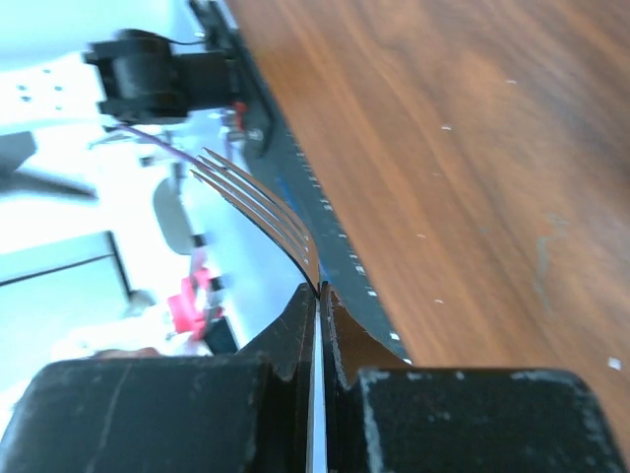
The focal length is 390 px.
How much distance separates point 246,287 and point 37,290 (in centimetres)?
258.7

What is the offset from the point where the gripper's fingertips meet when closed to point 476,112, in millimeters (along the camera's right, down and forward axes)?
(87, -90, 64)

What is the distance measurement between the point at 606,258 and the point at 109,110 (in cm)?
42.1

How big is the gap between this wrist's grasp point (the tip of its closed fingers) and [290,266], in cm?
35.1

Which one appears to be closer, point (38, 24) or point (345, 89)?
point (345, 89)

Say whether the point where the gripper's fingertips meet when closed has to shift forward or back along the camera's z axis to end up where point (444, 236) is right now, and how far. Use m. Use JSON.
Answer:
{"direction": "forward", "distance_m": 0.110}

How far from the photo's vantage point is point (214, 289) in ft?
2.728

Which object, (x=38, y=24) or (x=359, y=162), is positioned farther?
(x=38, y=24)

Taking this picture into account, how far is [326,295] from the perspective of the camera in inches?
5.00

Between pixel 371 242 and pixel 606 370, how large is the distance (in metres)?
0.186

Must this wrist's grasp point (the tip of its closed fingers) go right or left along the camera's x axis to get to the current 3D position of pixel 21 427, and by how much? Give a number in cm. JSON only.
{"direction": "left", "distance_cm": 2.3}

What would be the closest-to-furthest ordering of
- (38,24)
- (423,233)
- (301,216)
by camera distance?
(423,233) < (301,216) < (38,24)

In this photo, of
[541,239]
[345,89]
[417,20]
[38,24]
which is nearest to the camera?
[541,239]

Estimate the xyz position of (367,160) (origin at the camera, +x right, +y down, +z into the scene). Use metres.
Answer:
(0.035, -0.065, 0.307)

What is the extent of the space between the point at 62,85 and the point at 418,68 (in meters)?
0.336

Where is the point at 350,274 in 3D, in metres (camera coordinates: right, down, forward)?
(0.027, 0.031, 0.376)

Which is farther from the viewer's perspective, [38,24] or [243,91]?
[38,24]

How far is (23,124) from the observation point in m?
0.365

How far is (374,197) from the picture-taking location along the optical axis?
313mm

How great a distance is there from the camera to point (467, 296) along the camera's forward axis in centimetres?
25.7

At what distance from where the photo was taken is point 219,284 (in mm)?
837

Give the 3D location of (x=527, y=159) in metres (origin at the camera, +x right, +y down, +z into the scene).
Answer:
(0.104, -0.042, 0.196)

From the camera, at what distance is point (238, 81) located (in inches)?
17.74

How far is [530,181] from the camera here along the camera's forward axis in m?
0.198

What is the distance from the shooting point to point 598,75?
6.27 inches

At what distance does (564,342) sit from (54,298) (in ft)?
10.175

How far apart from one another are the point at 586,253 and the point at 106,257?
2.997 meters
